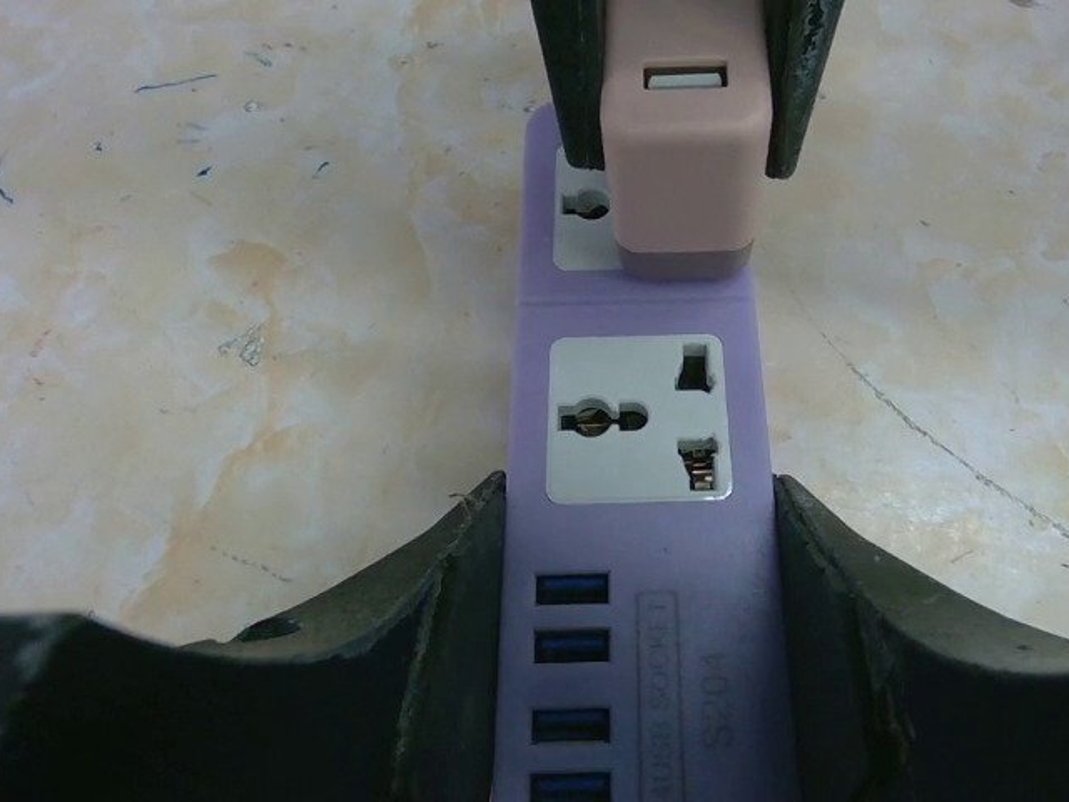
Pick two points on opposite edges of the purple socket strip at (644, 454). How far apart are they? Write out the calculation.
Physical span ≈ 4.7 cm
Edges: (510, 454), (769, 454)
Apparent span = 769 − 510 = 259 px
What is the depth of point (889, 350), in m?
0.175
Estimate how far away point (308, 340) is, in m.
0.181
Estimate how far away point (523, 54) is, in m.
0.218
